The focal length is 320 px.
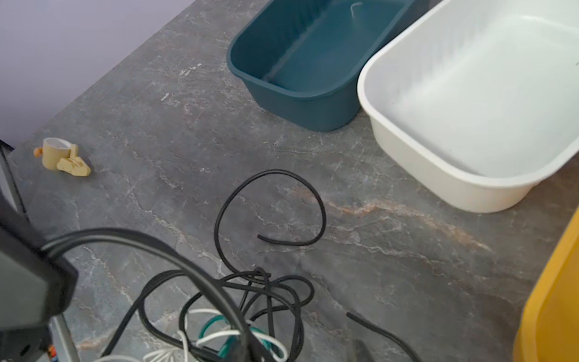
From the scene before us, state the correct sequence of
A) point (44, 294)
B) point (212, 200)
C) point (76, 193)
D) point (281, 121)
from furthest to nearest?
1. point (76, 193)
2. point (281, 121)
3. point (212, 200)
4. point (44, 294)

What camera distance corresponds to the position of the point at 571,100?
0.27 meters

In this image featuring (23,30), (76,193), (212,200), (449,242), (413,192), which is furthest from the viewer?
(23,30)

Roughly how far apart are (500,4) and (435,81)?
0.10m

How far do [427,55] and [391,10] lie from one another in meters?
0.13

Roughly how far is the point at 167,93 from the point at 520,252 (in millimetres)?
455

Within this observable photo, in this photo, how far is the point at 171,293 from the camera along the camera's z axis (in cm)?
30.2

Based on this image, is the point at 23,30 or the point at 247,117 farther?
the point at 23,30

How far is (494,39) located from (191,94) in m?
0.38

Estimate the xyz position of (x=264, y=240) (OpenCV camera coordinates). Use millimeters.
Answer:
(-23, 52, 299)

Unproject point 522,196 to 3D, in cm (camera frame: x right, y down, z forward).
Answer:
(17.3, 1.1, 23.1)

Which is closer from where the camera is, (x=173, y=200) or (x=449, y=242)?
(x=449, y=242)

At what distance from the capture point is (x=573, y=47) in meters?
0.30

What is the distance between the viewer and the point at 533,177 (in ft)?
0.62

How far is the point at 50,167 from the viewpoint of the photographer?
431 mm

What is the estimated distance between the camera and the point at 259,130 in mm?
374

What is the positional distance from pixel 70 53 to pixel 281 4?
402 mm

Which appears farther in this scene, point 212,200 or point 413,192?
point 212,200

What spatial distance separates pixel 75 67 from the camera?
1.867ft

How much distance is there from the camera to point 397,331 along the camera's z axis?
0.23 metres

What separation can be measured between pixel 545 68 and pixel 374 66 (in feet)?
0.56

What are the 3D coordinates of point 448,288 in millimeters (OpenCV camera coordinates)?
(119, 75, 235)

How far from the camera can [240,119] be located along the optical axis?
1.293 ft
